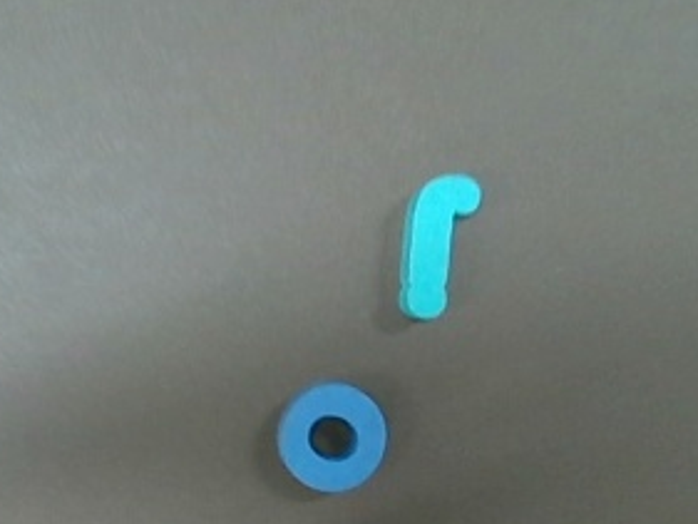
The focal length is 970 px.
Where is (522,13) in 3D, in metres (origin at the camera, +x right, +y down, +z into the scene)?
(0.039, -0.057, 0.243)

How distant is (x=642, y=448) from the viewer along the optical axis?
0.246 metres

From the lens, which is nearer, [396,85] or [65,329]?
[65,329]

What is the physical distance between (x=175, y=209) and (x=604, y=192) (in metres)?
0.103

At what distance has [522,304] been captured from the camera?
240 mm

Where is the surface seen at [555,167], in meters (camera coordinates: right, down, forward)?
(0.048, -0.021, 0.243)

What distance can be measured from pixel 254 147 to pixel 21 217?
0.183ft

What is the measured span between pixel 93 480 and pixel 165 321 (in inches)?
1.61

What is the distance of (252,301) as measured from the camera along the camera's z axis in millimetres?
225

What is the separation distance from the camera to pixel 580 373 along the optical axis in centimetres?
24.3

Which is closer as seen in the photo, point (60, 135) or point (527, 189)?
point (60, 135)

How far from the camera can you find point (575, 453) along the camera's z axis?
24.2 cm

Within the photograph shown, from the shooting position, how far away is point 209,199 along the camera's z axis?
0.224 meters

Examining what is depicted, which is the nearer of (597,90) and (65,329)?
(65,329)

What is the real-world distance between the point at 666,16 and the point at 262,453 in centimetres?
14.2

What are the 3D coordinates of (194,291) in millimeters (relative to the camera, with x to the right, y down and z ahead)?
(-36, 7, 222)

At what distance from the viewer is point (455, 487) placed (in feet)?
0.770

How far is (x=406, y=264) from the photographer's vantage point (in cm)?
22.8

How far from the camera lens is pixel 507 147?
0.790ft

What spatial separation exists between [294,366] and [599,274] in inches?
3.06

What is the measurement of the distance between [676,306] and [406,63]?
0.089 meters
